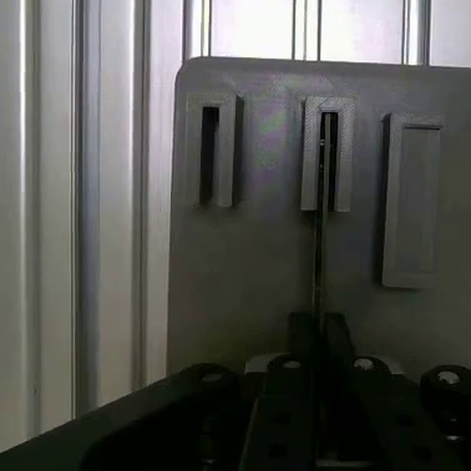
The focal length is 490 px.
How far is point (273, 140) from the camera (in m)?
0.170
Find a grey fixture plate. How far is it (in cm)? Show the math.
Location: (447, 297)
Edges: (421, 370), (435, 68)
Span in pixels = √((435 − 421)² + (370 − 68)²) = 302 px
Actual span ≈ 10.6 cm
Distance = focal length × actual span ÷ span in pixels = 490 × 10.6 ÷ 302 = 17.2 cm
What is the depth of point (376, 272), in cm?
17.0
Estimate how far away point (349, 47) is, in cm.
17.5
